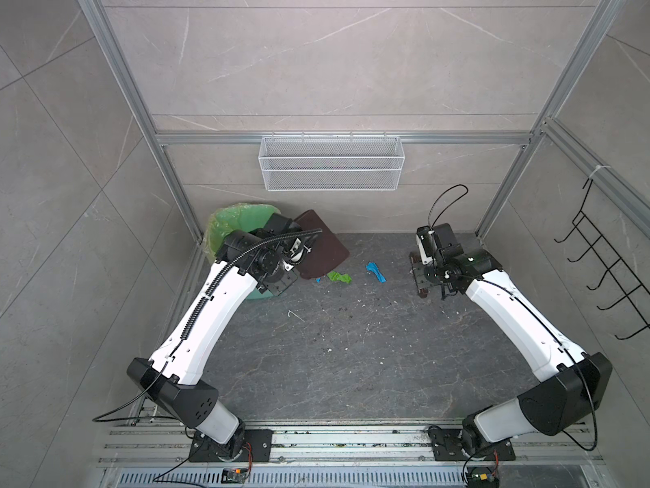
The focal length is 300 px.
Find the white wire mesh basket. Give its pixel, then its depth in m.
(286, 164), 0.913 m
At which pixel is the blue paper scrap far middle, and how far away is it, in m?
(372, 266), 1.107 m
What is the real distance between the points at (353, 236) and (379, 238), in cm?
10.8
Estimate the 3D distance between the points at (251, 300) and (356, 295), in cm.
37.0
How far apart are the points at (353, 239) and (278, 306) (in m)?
0.418
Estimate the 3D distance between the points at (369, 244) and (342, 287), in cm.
24.2
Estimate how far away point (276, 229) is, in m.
0.541
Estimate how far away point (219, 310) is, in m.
0.438
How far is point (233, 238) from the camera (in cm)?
47.8
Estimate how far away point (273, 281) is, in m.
0.614
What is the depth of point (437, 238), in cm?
60.7
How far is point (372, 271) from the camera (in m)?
1.091
